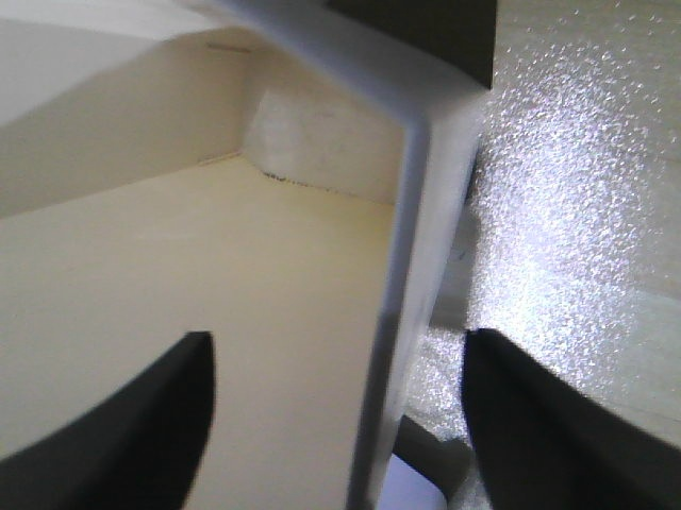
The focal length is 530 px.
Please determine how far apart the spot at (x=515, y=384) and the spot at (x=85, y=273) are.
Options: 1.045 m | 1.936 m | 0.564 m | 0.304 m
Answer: 0.304 m
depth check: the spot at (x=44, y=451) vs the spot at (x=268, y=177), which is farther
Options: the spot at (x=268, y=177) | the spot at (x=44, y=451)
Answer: the spot at (x=268, y=177)
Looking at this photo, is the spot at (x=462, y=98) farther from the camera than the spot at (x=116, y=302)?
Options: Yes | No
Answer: No
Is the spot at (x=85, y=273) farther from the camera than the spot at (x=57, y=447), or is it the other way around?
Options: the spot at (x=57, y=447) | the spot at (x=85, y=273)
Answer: the spot at (x=85, y=273)
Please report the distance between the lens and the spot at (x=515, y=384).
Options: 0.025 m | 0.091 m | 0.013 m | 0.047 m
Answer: 0.091 m
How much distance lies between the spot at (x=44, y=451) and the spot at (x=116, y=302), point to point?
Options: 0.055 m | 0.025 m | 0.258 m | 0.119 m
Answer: 0.258 m
